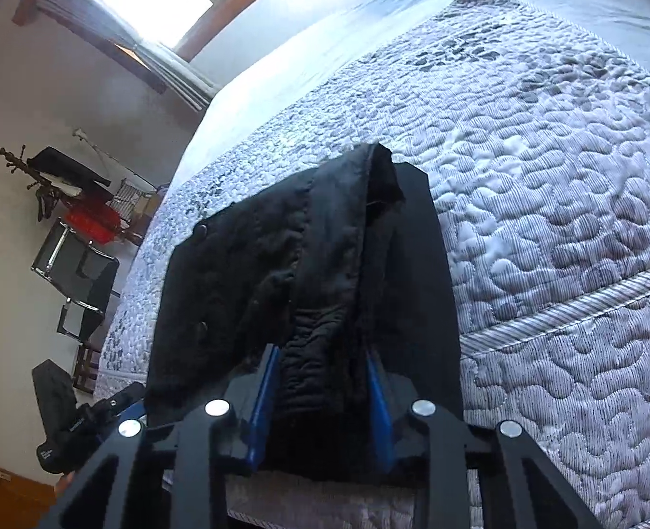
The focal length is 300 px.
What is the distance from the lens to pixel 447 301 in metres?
0.17

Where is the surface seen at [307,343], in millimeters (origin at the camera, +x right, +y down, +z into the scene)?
(-8, 38, 139)

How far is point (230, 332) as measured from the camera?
0.20m

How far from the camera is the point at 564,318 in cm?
12.8

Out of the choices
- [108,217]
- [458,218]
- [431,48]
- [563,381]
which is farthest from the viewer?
[108,217]

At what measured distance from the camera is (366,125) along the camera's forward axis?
13.07 inches

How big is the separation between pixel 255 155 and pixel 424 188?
39.3 cm

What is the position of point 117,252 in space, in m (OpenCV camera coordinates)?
(-1.577, -0.115, 1.847)

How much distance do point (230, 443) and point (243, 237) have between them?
0.533 ft

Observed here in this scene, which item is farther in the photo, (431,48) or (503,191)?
(431,48)

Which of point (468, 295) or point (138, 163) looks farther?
point (138, 163)

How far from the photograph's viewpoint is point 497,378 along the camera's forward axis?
0.460 feet

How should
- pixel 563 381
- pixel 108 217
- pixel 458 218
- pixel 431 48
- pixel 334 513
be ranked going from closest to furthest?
pixel 563 381, pixel 334 513, pixel 458 218, pixel 431 48, pixel 108 217

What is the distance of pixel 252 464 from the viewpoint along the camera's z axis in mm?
62

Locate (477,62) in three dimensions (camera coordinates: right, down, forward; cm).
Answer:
(18.5, -25.0, 26.4)

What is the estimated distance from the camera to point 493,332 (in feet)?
0.51

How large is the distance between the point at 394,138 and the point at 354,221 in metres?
0.18

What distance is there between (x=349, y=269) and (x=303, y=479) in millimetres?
157

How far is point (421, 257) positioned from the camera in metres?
0.17

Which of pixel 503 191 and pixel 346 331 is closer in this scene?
pixel 346 331

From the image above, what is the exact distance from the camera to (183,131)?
202.7 centimetres

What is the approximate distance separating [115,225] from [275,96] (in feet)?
5.89

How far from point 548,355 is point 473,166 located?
149mm
